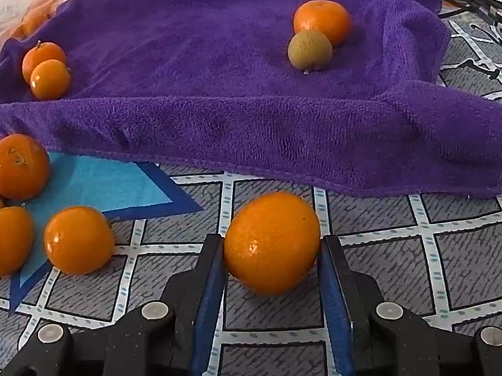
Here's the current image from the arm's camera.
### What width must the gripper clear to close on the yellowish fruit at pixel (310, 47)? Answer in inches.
approx. 1.1 inches

